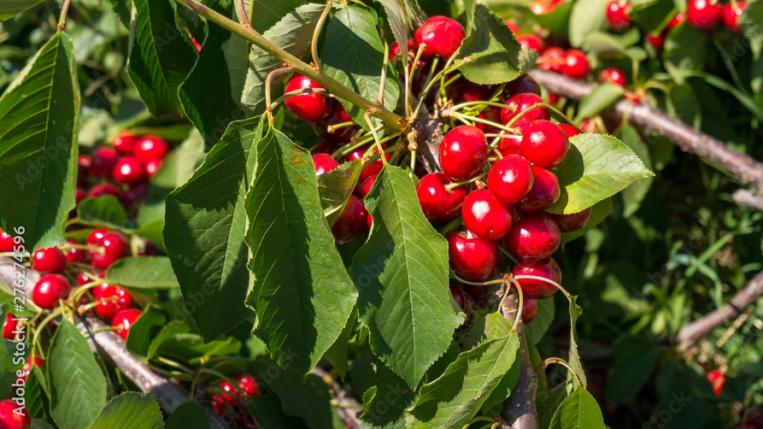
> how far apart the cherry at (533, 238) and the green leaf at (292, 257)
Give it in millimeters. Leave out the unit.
99
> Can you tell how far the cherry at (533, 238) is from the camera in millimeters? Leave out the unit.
305
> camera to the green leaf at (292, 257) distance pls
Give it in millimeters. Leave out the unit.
281
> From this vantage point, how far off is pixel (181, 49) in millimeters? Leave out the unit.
368
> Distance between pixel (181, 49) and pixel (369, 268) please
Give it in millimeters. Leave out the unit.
160
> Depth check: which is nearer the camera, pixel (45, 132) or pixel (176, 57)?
pixel (45, 132)
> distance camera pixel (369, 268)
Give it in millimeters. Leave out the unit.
290
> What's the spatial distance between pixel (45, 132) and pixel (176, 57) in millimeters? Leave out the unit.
106
